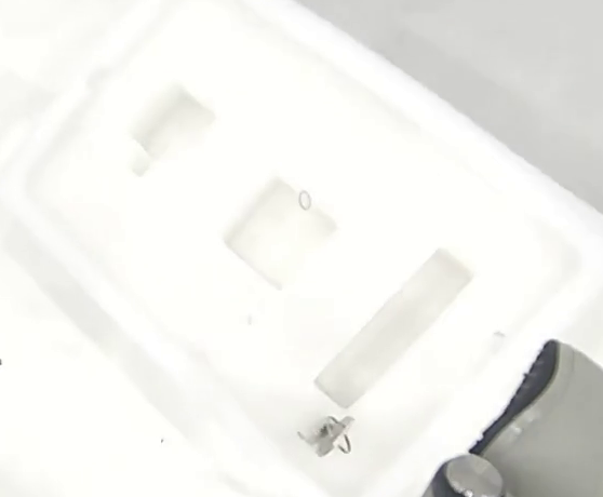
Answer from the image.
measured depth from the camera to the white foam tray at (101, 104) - 323 millimeters
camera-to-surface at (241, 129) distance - 313 millimeters
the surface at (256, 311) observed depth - 289 millimeters
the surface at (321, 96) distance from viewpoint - 310 millimeters
